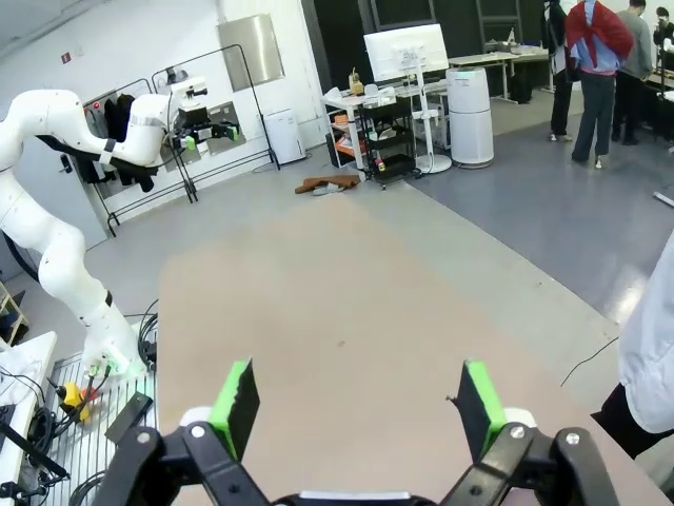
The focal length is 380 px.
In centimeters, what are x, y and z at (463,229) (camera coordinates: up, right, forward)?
(21.2, 82.5, 219.3)

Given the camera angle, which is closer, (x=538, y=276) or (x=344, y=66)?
(x=538, y=276)

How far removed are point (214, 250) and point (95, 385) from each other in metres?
0.515

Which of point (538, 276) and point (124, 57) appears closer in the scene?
point (538, 276)

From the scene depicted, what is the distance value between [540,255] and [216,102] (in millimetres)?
3233

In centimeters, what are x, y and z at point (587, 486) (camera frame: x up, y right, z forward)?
(-5.2, 6.2, 6.4)

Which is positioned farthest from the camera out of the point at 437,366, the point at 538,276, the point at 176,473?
the point at 538,276

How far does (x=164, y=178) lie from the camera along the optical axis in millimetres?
3687

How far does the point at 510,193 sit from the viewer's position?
2.417m

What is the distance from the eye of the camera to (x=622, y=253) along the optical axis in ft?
5.446

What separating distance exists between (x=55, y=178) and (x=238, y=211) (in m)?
1.869

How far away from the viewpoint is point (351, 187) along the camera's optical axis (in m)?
3.090

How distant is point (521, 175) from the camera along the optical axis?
2574mm

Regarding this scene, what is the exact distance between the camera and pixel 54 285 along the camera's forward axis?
69.5cm

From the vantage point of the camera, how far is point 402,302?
68.7 centimetres

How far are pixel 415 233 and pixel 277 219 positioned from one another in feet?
4.547

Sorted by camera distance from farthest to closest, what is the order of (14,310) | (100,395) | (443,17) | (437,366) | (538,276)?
(443,17)
(14,310)
(538,276)
(100,395)
(437,366)

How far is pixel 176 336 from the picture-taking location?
805 mm

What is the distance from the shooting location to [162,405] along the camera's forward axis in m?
0.649

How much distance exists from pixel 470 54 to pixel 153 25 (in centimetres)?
345.0

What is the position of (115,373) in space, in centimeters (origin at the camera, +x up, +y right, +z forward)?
(-28.9, -55.9, 88.1)

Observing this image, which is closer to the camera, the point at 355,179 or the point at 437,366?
the point at 437,366

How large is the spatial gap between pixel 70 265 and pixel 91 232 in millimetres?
3118
